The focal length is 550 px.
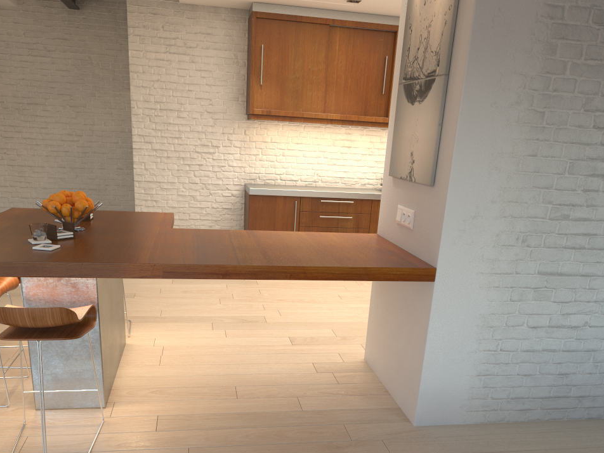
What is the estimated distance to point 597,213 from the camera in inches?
117

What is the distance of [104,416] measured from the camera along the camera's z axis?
290 centimetres

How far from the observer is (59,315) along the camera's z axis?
2.36m

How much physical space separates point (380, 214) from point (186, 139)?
3761 mm

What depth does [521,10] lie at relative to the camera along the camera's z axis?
2.72 metres

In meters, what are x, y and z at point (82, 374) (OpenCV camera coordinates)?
(-1.21, 0.80, 2.94)

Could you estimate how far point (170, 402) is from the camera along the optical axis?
10.2 ft

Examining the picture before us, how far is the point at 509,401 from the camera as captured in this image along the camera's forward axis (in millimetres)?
3078

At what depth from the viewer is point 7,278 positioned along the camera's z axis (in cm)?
315

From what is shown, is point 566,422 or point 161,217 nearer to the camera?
point 566,422

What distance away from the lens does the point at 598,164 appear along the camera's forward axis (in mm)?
2918

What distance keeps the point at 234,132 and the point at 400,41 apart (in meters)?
3.66

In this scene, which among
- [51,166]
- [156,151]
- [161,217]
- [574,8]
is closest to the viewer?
[574,8]

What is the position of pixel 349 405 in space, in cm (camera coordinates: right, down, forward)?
(29, 107, 321)

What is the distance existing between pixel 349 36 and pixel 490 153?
4.24 meters

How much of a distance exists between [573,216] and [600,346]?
0.81 m

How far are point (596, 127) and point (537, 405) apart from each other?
60.3 inches

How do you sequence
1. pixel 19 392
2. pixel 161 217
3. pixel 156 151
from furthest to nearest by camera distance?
pixel 156 151, pixel 161 217, pixel 19 392

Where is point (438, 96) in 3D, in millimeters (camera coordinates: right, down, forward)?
(676, -630, 2926)

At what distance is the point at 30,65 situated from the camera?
25.8ft

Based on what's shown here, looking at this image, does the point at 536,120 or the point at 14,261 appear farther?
the point at 536,120

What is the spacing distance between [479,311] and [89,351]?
2.12 metres

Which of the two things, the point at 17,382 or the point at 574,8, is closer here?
the point at 574,8
